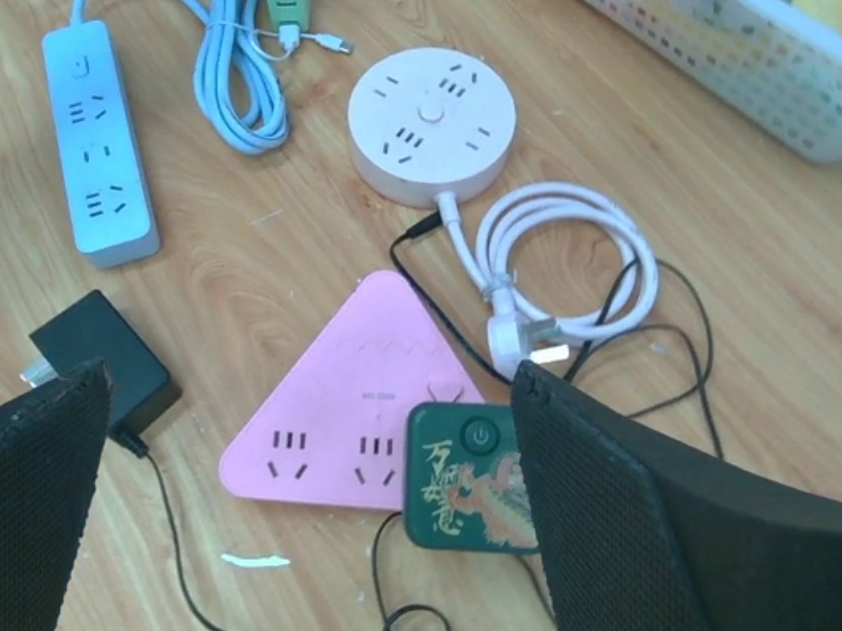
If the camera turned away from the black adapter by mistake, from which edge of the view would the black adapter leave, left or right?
Left
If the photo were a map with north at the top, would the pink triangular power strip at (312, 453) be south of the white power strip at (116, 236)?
Yes
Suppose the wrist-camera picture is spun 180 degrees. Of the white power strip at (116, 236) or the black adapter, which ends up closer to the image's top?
The black adapter
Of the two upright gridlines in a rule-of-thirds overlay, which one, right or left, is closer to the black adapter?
Left
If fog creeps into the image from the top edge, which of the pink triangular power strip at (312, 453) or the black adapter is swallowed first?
The black adapter
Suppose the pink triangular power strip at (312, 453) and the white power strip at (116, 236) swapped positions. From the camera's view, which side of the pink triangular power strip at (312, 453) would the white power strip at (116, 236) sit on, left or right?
Right
